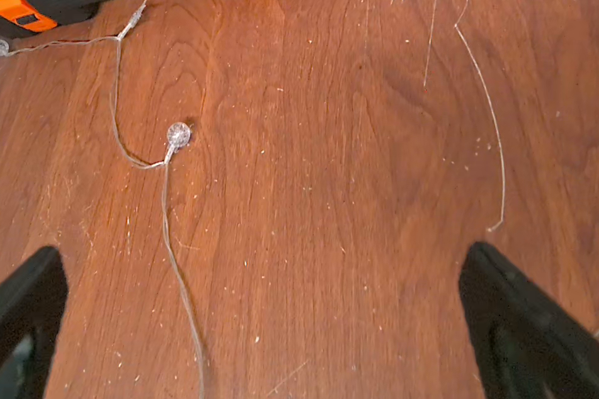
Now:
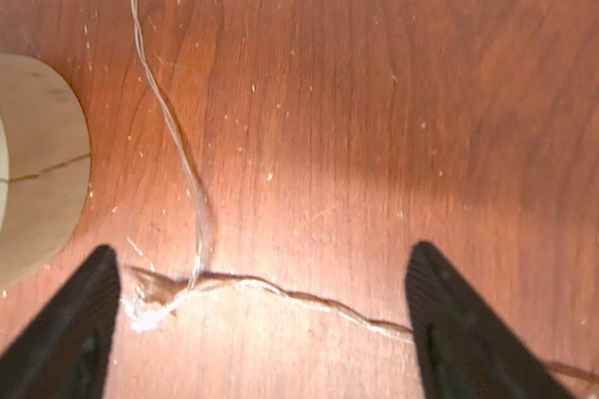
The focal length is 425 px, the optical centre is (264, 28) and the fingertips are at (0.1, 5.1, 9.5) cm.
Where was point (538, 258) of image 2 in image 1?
out of view
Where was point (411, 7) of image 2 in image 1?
[351, 195]
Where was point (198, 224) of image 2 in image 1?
[202, 387]
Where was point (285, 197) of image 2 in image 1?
[268, 358]
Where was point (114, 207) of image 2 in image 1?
[137, 376]
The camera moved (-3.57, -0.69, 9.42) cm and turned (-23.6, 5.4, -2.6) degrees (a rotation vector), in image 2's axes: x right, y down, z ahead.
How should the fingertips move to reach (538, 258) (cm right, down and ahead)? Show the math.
In image 1: out of view, so can't triangulate
Depth by eye: about 14.9 cm
Right of the camera: about 9.7 cm
Down from the camera: about 7.6 cm
Offset = (right, down, depth) - fingertips = (9.7, 7.6, 14.9) - (0.1, 5.1, 9.5) = (9.6, 2.5, 5.4) cm
Between the fingers? no
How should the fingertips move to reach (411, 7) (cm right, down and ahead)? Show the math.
In image 1: (351, 195)
Lens distortion: small
Corrected for the turn = (351, 195) rotated by (23.6, -5.4, 2.6) degrees = (302, 14)
Disparity in x = 302 - 411 = -109 px
Pixels from centre = 302 - 264 = 38 px
Depth = (focal length * move right - pixels from centre * move ahead) / disparity = (425 * (-3.57) - 38 * 9.42) / (-109) = (-1517.25 - 357.96) / (-109) = -1875.21 / (-109) = 17.2 cm
Right of the camera = (x - centre x) * depth / focal length = (411 - 264) * 17.2 / 425 = 5.9 cm
Down from the camera = (y - centre y) * depth / focal length = (7 - 28) * 17.2 / 425 = -0.8 cm
Offset = (right, down, depth) - fingertips = (5.9, -0.8, 17.2) - (0.1, 5.1, 9.5) = (5.8, -5.9, 7.7) cm
Between the fingers? no
